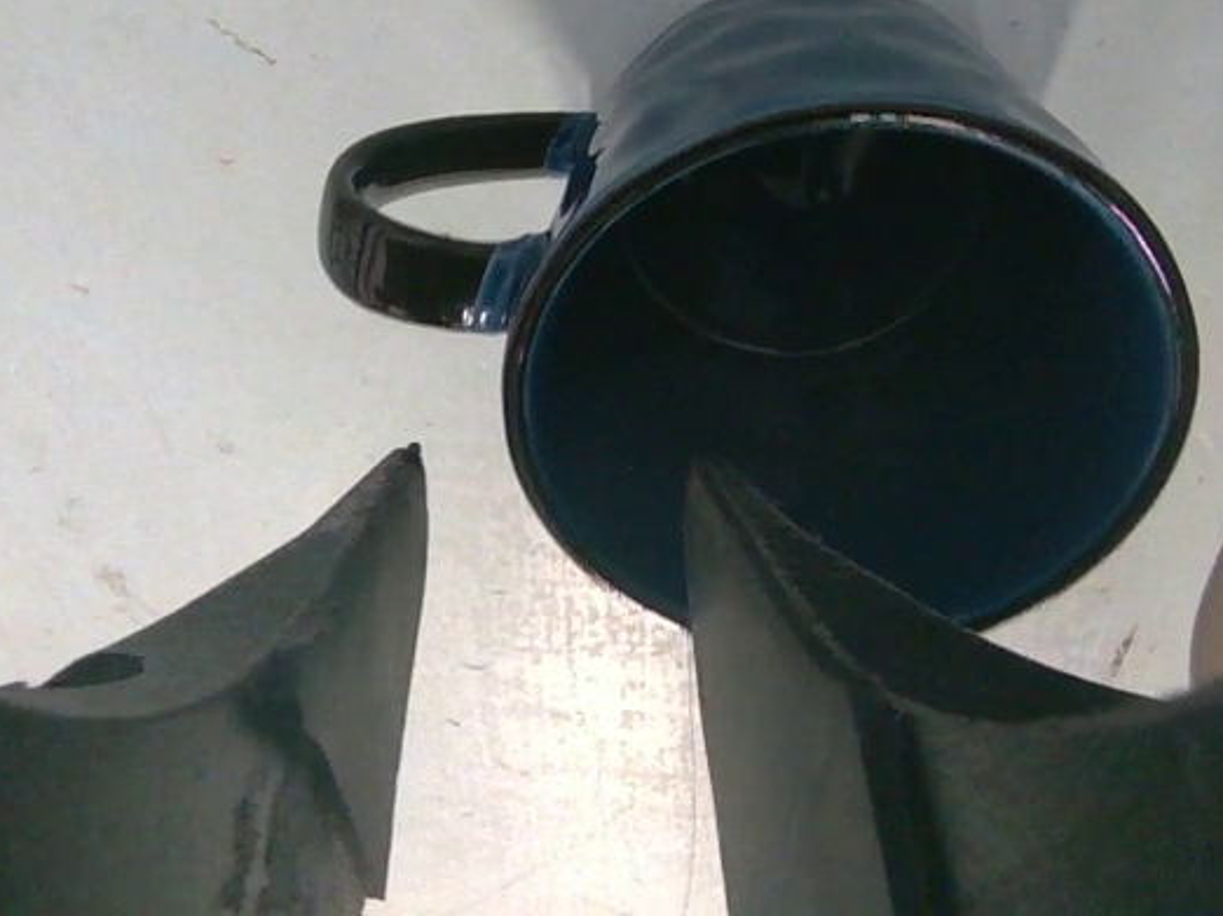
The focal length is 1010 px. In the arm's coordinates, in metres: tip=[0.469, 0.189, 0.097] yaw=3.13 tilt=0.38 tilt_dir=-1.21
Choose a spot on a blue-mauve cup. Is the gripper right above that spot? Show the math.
Blue-mauve cup: at (844, 294)
Where the gripper would land: (555, 466)
Offset right in the image ≈ 0.050 m
Offset up in the image ≈ -0.004 m
Image right, in the arm's axes = (cos(yaw), sin(yaw)) = (cos(3.13), sin(3.13)) = (-1.000, 0.012)
Image up, in the arm's axes = (-sin(yaw), cos(yaw)) = (-0.012, -1.000)
Move = offset right × image right + offset up × image up = 0.050 × (-1.000, 0.012) + (-0.004) × (-0.012, -1.000) = (-0.050, 0.005) m
New position = tip + move = (0.469, 0.189) + (-0.050, 0.005) = (0.419, 0.194) m
Distance to move = √((-0.050)² + 0.005²) = 0.050 m
Lined up (within 0.02 m)? 0.050 ≥ 0.02, so no
